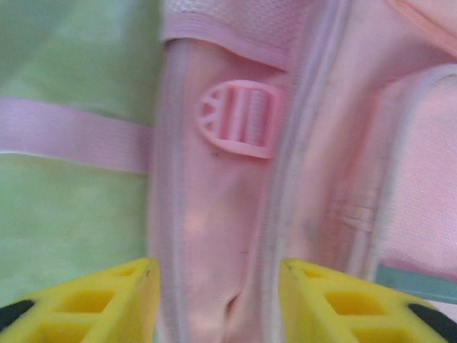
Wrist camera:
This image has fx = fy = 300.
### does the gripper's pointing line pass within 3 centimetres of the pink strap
No.

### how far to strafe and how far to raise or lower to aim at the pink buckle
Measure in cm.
Getting the TCP in line with the pink buckle takes 0.9 centimetres right and 2.0 centimetres up.

